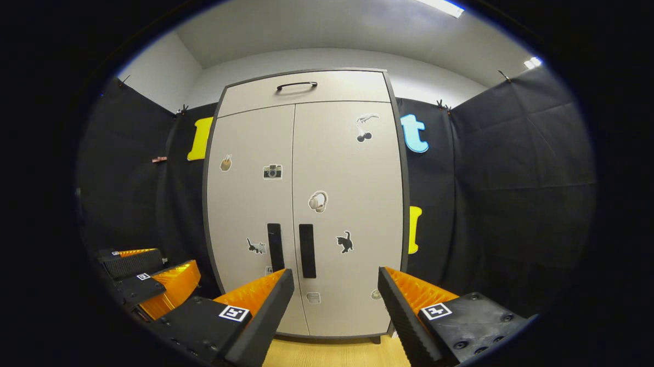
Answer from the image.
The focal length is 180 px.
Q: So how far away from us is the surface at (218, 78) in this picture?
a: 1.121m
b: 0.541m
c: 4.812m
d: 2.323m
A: a: 1.121m
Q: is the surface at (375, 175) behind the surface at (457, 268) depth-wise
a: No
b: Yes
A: a: No
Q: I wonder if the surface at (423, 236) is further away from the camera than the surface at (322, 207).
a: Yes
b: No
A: a: Yes
